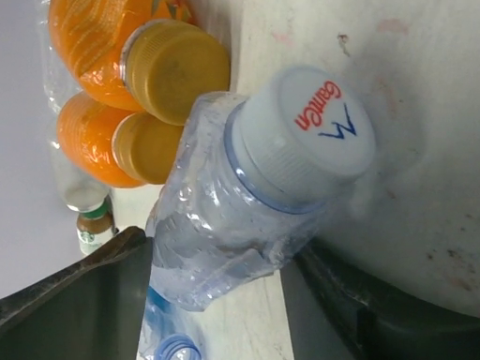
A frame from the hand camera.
[request] Planning a pinch grasp: is the bottle at 277,151 narrower than the 20 millimeters finger gap?
[reply] No
[request] From this vantage point, how far off is the bottle at 277,151? Measure in millimeters.
[reply] 87
